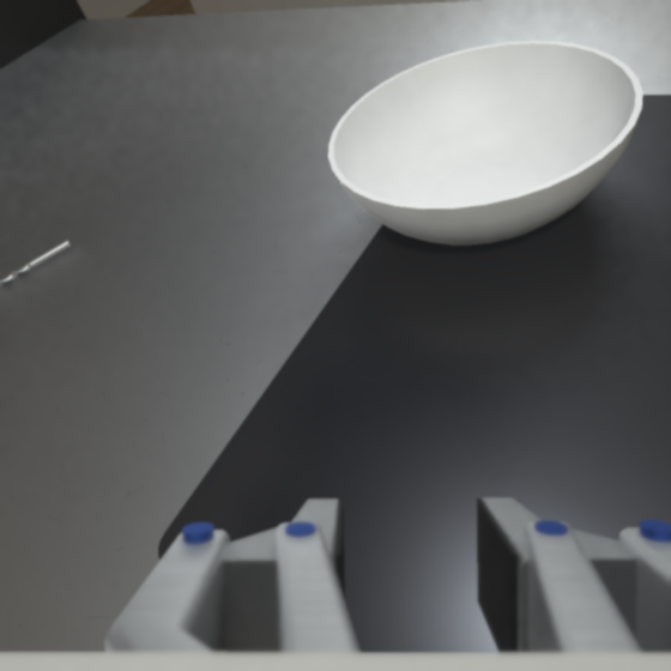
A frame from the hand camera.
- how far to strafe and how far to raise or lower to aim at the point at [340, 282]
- Left 1.7 cm, up 5.7 cm.
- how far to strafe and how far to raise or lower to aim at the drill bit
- Left 24.9 cm, up 7.6 cm.
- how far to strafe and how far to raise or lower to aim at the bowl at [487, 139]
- Right 7.4 cm, up 14.8 cm.
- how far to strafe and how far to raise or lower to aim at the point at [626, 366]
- Right 10.4 cm, up 1.9 cm.
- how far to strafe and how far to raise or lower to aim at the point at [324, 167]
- Left 3.1 cm, up 14.3 cm.
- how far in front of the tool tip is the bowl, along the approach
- 27.2 cm.
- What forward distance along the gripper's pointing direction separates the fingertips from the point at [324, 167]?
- 32.2 cm.
